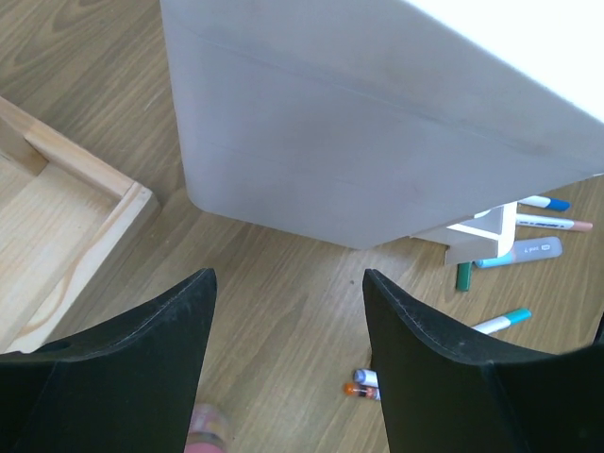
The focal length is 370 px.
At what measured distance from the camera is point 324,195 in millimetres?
228

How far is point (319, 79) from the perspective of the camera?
117 mm

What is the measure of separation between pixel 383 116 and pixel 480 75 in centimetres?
3.5

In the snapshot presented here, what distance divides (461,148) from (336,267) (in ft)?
0.721

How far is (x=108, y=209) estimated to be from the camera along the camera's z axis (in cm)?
30.6

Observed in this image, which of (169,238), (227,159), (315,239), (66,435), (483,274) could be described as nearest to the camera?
(66,435)

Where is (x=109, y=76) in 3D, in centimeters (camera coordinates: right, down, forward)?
(-17.7, -13.9, 33.1)

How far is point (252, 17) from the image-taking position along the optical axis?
0.095 metres

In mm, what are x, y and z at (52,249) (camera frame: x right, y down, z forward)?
(-200, 15, 291)

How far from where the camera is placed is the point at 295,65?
0.111m

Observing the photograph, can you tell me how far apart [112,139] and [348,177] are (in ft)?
0.779

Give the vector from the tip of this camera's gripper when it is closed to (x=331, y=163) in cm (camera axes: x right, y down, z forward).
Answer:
(2.0, -5.1, 2.9)

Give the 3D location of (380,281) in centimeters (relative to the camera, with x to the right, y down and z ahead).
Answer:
(2.6, 1.7, 12.5)

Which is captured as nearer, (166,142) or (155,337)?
(155,337)

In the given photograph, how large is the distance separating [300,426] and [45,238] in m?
0.262

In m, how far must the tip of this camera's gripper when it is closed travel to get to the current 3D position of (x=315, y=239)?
0.207

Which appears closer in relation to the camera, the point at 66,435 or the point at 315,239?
the point at 66,435

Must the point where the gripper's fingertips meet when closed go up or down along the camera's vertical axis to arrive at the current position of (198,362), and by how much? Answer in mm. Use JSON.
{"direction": "down", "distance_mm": 26}

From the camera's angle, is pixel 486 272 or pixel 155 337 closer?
pixel 155 337

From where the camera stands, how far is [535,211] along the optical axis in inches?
16.98

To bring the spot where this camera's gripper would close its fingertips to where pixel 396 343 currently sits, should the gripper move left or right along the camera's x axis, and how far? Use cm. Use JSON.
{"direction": "right", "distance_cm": 3.1}

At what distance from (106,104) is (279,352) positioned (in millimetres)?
269

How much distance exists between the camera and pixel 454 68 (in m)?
0.106

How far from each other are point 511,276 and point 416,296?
0.122m

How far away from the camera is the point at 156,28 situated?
0.350 m

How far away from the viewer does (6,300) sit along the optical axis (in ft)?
0.908

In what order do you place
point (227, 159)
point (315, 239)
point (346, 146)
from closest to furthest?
point (346, 146) < point (227, 159) < point (315, 239)
